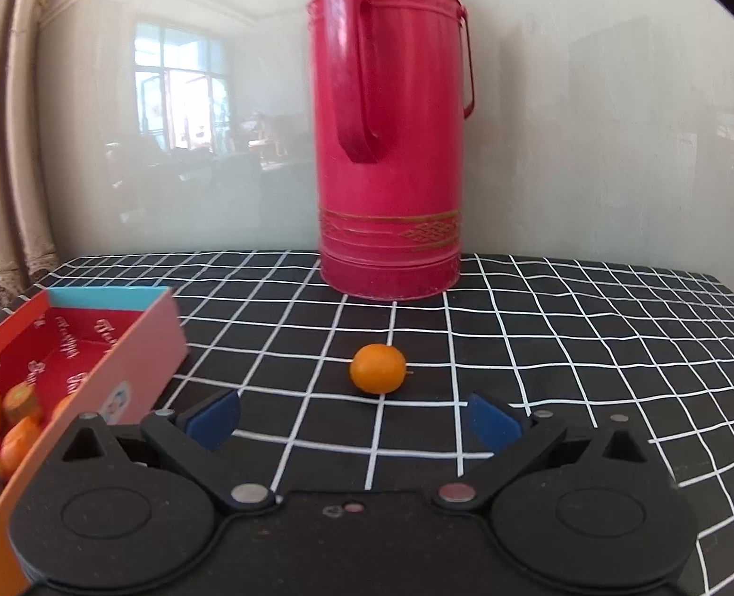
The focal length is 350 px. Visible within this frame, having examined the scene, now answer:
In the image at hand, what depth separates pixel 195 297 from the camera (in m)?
0.325

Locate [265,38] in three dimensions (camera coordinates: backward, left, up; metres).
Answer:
(-0.337, 0.123, 0.325)

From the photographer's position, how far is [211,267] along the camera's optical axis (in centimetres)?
38.9

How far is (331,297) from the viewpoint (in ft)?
1.050

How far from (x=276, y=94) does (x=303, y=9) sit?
0.120 m

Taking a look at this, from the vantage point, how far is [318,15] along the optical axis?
0.222 meters

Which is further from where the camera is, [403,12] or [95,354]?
[95,354]

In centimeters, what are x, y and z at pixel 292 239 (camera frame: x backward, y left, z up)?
(-45.1, 9.7, 7.8)

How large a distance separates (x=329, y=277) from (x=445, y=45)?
0.239 meters

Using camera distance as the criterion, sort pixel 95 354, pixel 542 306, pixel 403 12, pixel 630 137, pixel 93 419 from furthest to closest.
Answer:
1. pixel 630 137
2. pixel 542 306
3. pixel 95 354
4. pixel 403 12
5. pixel 93 419

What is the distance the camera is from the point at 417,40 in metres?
0.215

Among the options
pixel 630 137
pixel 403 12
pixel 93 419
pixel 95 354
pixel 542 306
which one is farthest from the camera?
pixel 630 137

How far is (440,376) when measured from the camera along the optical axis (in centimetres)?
22.1

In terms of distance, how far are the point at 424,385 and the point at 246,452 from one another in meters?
0.114

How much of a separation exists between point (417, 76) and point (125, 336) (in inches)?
10.53

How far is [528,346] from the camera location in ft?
0.808

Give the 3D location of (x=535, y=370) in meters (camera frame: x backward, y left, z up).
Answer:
(-0.221, -0.118, -0.049)

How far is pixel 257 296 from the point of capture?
0.325m

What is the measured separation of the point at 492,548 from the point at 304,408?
169 millimetres

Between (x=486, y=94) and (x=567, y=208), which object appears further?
(x=567, y=208)

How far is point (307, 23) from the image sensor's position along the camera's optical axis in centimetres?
32.6

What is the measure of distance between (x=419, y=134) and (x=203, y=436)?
25.2cm

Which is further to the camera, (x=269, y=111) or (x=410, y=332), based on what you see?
(x=269, y=111)
